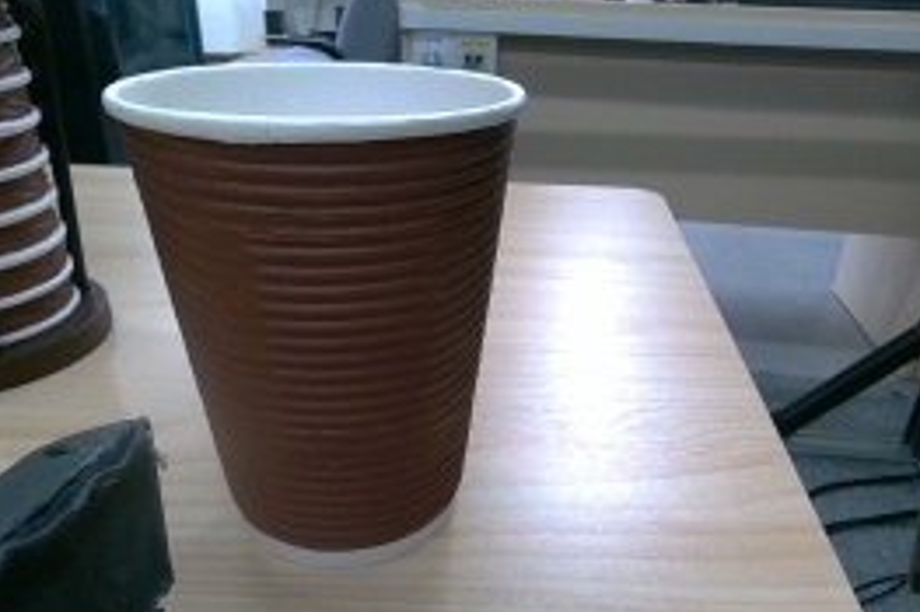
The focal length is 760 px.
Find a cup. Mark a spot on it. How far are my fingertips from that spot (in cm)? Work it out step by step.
Where the fingertips would meet: at (534, 446), depth ≈ 11.2 cm
Cup: at (316, 299), depth ≈ 14.8 cm
Forward = object depth - fingertip depth = 14.8 - 11.2 = 3.6 cm
Right of the fingertips ≈ -3.9 cm
Down from the fingertips ≈ -2.6 cm
Straight-line distance = √(forward² + right² + down²) = √(3.6² + (-3.9)² + (-2.6)²) = 5.9 cm
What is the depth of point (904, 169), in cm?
156.8
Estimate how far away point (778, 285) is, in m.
2.31
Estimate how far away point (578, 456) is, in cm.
23.9
